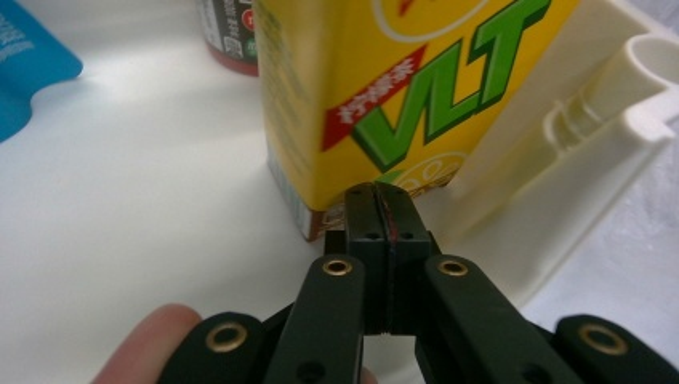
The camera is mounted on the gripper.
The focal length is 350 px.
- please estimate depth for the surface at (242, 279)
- 11.6cm, roughly.
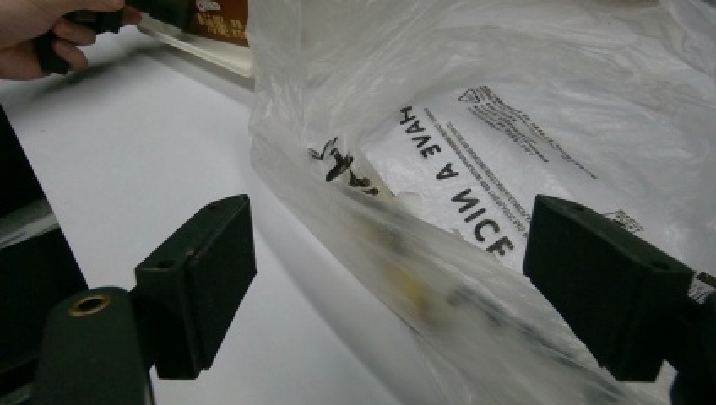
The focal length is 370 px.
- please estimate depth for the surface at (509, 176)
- 22.0cm, roughly.
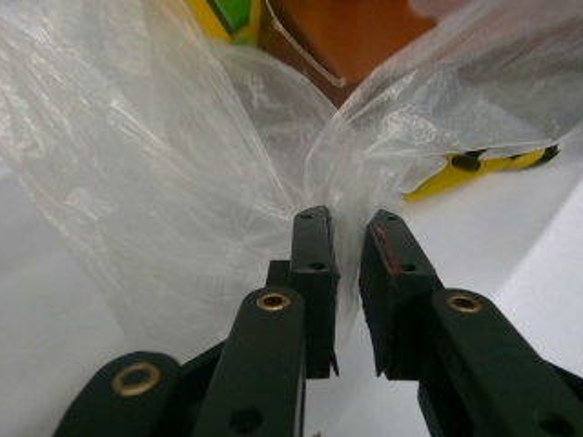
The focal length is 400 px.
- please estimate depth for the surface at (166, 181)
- 13.8cm, roughly.
